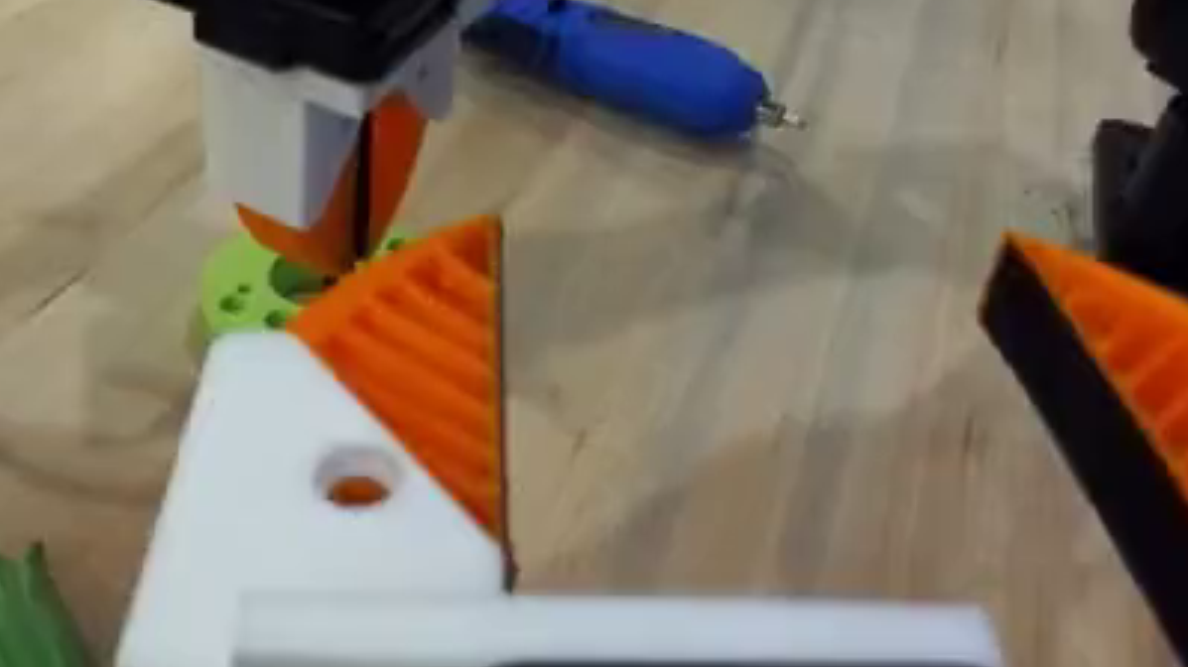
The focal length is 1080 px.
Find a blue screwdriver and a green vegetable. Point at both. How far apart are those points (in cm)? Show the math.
Blue screwdriver: pixel (662, 72), depth ≈ 52.1 cm
Green vegetable: pixel (7, 662), depth ≈ 26.8 cm
Offset in the image plane ≈ 26.9 cm
Depth offset = 52.1 − 26.8 = 25.3 cm
Distance = √(offset in the image plane² + depth offset²) = √(26.9² + 25.3²) = 36.9 cm
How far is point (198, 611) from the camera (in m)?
0.12
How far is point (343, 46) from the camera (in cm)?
24.4
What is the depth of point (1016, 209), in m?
0.51
